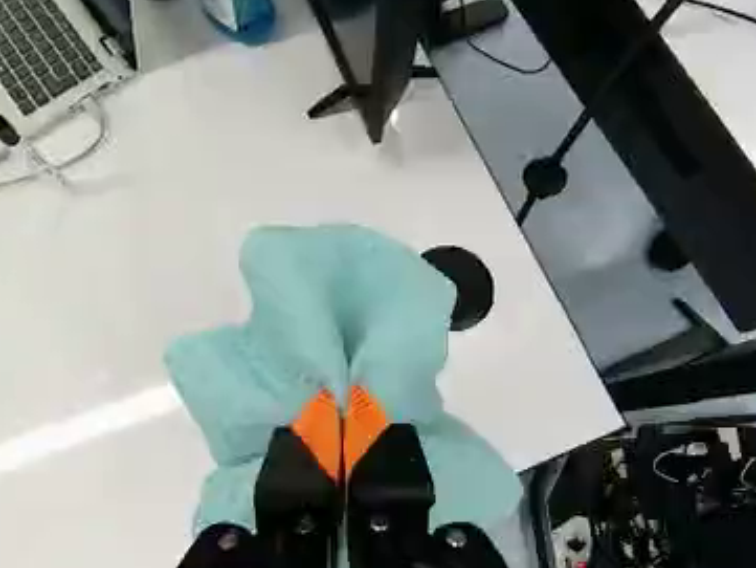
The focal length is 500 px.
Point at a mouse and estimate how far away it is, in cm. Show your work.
Pixel: (470, 269)
Edge pixels: (449, 246), (479, 322)
Apparent span = √((479 - 449)² + (322 - 246)²) = 82 px
Actual span ≈ 8.4 cm
Distance from the camera = focal length · actual span / apparent span = 500 · 8.4 / 82 = 51.2 cm
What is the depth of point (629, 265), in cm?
131.7
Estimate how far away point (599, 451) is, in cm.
108.0
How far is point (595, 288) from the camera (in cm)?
130.3
